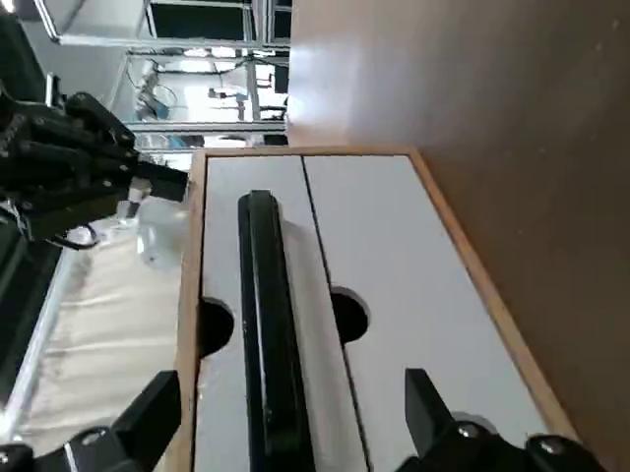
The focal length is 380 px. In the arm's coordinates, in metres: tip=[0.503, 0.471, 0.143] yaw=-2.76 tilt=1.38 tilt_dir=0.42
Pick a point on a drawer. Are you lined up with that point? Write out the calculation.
Drawer: pixel (315, 325)
Spot straight below the gripper: (604, 338)
Gap right in the picture ≈ -0.070 m
Gap up in the picture ≈ -0.010 m, ignoring height (the point only appears above the landing spot because of the viewpoint)
Picture right, in the arm's axes = (cos(yaw), sin(yaw)) = (cos(-2.76), sin(-2.76)) = (-0.928, -0.372)
Picture up, in the arm's axes = (-sin(yaw), cos(yaw)) = (0.372, -0.928)
Move = gap right · picture right + gap up · picture up = -0.070 · (-0.928, -0.372) + (-0.010) · (0.372, -0.928) = (0.061, 0.035) m
Target = tip + move = (0.503, 0.471) + (0.061, 0.035) = (0.564, 0.506) m
Distance to move = √(0.061² + 0.035²) = 0.070 m
Lined up (within 0.02 m)? 0.070 ≥ 0.02, so no
